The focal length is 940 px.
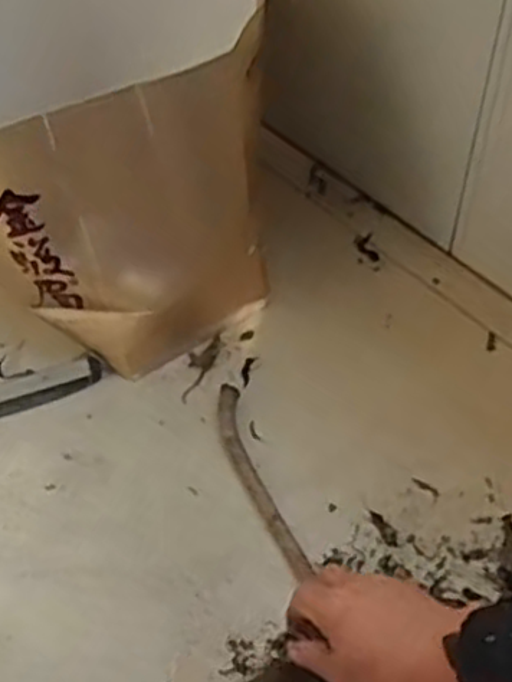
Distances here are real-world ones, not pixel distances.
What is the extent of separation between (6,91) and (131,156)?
0.814ft

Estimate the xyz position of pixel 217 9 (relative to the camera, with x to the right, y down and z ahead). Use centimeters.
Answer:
(-3.7, -31.0, 92.4)

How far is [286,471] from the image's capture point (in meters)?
0.806

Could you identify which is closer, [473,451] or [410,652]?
[410,652]

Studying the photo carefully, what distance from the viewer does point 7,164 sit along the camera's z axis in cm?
74.8

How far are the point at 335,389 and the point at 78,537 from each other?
0.269m

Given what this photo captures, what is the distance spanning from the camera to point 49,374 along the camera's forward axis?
2.861 feet

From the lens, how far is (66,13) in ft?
3.028

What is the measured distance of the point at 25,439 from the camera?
841 millimetres

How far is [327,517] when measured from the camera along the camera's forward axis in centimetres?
78.0

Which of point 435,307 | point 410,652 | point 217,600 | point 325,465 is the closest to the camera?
point 410,652

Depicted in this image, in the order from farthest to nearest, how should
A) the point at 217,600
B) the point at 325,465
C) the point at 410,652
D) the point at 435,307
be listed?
1. the point at 435,307
2. the point at 325,465
3. the point at 217,600
4. the point at 410,652

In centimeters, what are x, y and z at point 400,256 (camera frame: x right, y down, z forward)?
(14.5, -8.3, 96.4)

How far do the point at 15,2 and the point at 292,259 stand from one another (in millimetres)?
355

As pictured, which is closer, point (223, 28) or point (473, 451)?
point (473, 451)

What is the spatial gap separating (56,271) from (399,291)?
1.096 feet

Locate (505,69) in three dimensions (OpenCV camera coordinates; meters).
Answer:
(0.198, -0.213, 0.784)

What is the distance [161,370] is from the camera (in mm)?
890

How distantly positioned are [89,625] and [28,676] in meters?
0.062

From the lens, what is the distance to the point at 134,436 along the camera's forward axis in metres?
0.842

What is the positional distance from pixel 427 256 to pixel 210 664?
46.3 cm

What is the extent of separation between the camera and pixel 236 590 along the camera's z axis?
741 millimetres

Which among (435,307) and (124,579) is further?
(435,307)
